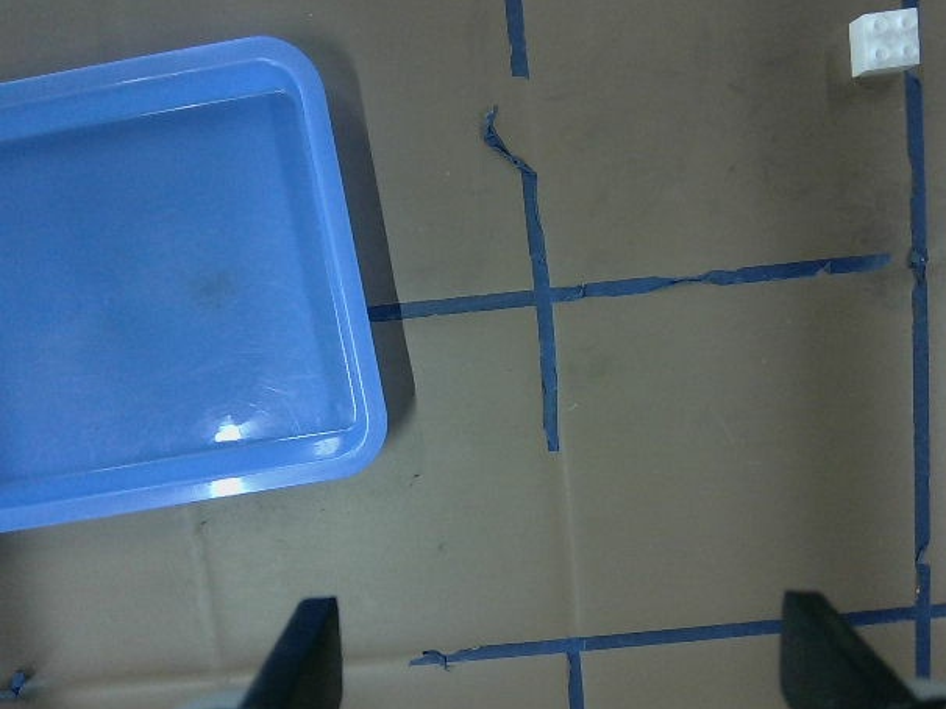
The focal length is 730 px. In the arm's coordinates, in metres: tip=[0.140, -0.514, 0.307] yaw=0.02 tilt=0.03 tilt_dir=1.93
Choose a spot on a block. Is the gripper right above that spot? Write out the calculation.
Block: at (882, 36)
Where the gripper would land: (528, 398)
Gap right in the picture ≈ 0.208 m
Gap up in the picture ≈ 0.211 m
Picture right, in the arm's axes = (cos(yaw), sin(yaw)) = (cos(0.02), sin(0.02)) = (1.000, 0.020)
Picture up, in the arm's axes = (-sin(yaw), cos(yaw)) = (-0.020, 1.000)
Move = gap right × picture right + gap up × picture up = 0.208 × (1.000, 0.020) + 0.211 × (-0.020, 1.000) = (0.204, 0.215) m
New position = tip + move = (0.140, -0.514) + (0.204, 0.215) = (0.344, -0.299) m
Length of the move = √(0.204² + 0.215²) = 0.296 m
Lined up (within 0.02 m)? 0.296 ≥ 0.02, so no
